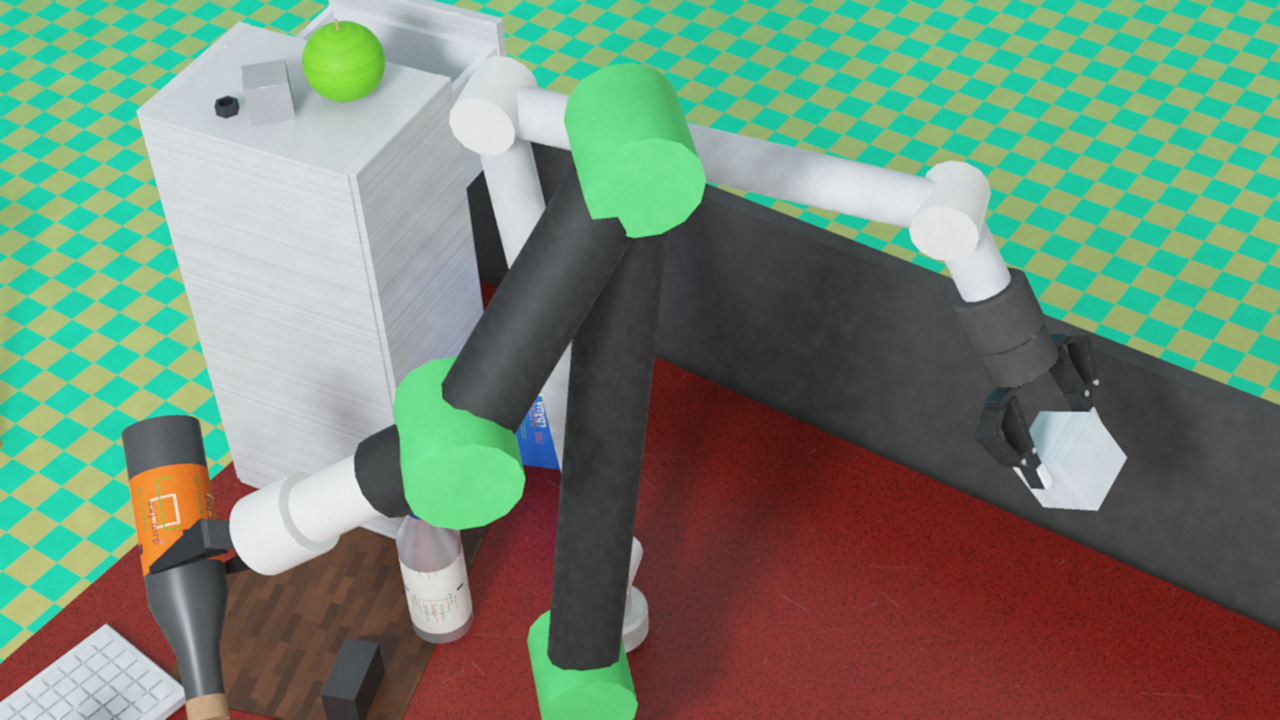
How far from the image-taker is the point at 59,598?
9.832 ft

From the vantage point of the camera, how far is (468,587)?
74.10 inches

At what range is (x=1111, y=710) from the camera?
5.896 ft

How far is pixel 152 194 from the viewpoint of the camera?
3.733m

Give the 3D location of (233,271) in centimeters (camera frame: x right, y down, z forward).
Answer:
(-38.1, -8.3, 182.9)

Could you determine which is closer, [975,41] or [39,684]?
[39,684]

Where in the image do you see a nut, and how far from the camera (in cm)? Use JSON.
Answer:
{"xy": [226, 107], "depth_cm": 172.7}

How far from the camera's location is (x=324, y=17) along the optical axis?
1.921 meters

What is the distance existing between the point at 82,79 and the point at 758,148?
9.425ft

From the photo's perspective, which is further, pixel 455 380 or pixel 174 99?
pixel 174 99

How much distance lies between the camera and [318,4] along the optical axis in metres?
4.197

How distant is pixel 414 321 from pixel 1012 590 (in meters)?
0.636

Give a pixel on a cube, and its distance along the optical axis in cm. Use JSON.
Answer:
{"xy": [268, 92], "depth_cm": 170.1}

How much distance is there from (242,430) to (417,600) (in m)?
0.289

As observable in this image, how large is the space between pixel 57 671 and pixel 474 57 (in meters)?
0.711

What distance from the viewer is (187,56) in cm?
407.5

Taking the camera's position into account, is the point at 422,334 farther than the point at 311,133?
Yes

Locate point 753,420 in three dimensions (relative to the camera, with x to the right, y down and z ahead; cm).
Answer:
(12.2, 6.5, 209.7)

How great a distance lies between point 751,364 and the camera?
211.2 cm
